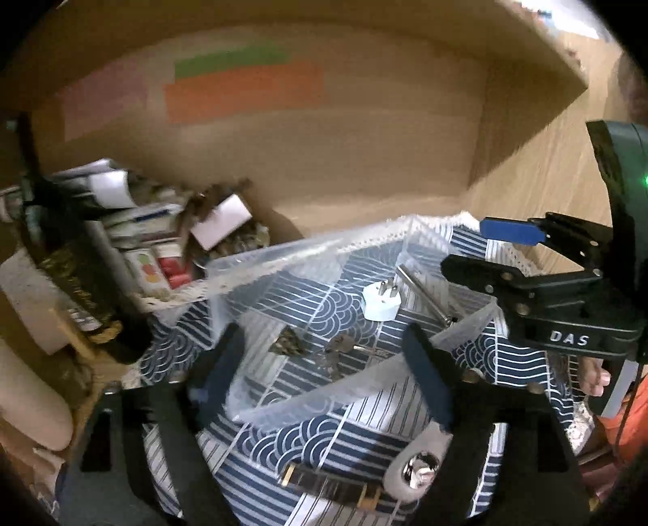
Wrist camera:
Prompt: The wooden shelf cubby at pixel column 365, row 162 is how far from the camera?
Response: 0.360 m

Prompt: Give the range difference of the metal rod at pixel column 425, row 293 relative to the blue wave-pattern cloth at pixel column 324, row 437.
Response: 0.118 m

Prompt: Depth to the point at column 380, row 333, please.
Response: 0.255 m

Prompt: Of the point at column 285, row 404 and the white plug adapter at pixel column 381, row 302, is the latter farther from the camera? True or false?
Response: true

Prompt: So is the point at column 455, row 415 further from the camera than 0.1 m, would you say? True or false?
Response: false

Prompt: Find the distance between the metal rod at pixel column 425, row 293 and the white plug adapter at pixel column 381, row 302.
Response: 0.074 m

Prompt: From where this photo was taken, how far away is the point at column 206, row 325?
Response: 0.246 m

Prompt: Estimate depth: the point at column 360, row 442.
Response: 0.166 m

